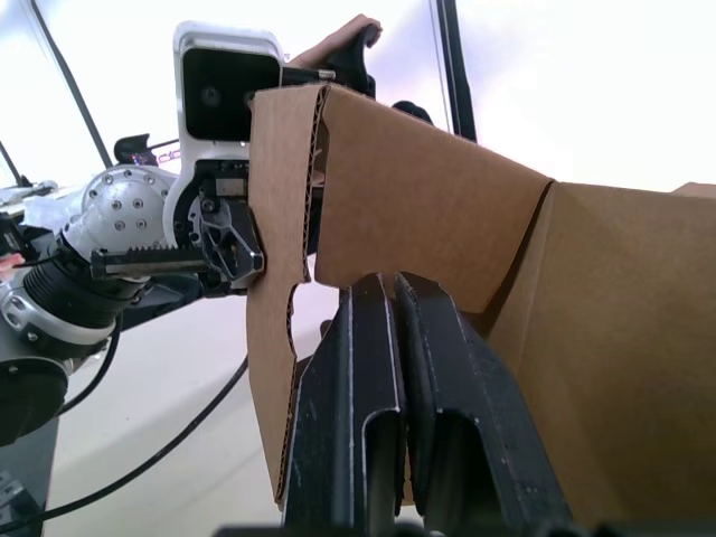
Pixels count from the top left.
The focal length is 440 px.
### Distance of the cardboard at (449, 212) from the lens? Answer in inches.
It's 4.5 in away.

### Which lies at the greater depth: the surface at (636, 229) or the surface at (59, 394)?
The surface at (59, 394) is farther.

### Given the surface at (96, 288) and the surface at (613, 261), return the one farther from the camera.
The surface at (96, 288), by depth.

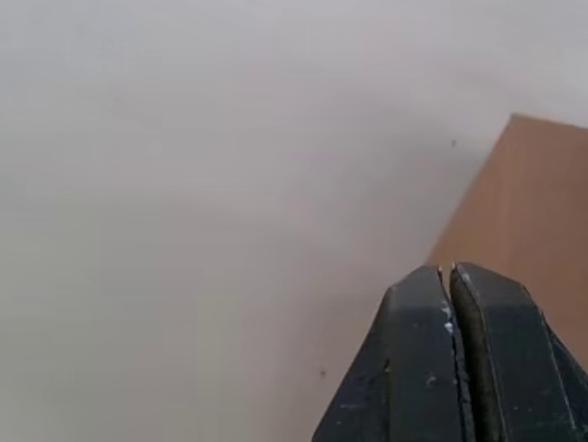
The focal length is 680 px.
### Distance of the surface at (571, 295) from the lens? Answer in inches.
It's 4.1 in away.

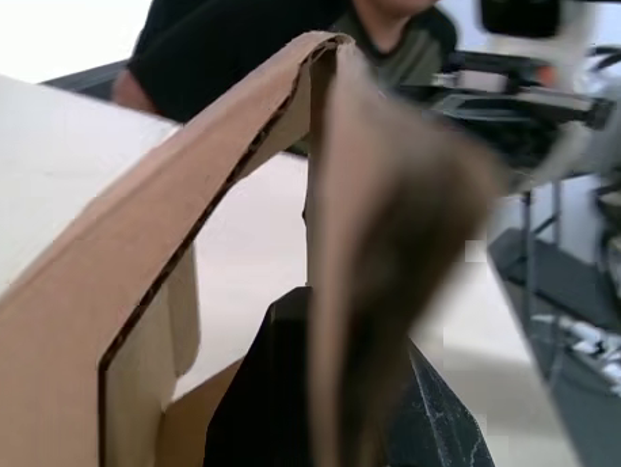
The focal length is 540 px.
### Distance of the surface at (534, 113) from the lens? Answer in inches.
It's 9.5 in away.

